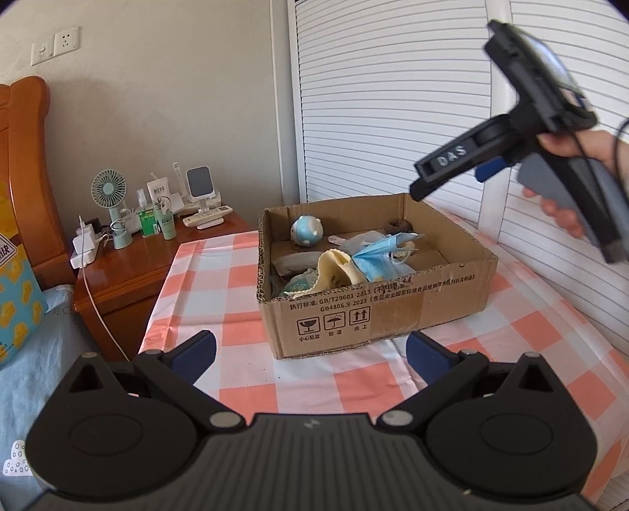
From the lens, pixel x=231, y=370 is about 271 mm away.
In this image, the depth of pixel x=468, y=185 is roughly 539 mm.
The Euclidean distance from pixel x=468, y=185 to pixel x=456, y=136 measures 108 mm.
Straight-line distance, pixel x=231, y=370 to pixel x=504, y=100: 570 mm.
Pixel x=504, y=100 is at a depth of 365 mm.
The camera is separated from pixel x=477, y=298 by 287 mm.
